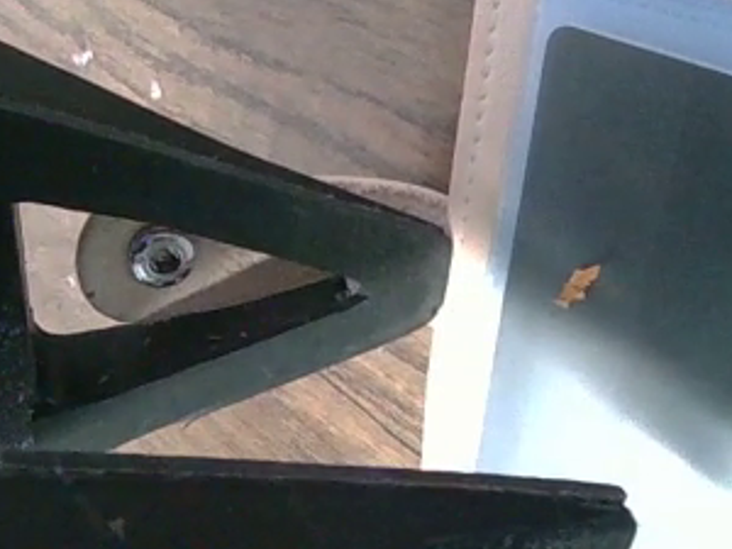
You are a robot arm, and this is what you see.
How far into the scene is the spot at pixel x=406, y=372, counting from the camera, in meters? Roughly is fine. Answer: 0.16 meters.
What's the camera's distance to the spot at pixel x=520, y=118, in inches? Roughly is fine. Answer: 5 inches.
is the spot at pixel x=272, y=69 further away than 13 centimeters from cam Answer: Yes.
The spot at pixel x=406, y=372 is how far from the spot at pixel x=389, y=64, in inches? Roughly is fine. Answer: 2 inches.
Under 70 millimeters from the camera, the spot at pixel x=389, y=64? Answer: No.
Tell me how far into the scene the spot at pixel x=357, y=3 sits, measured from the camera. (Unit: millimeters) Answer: 144 millimeters.
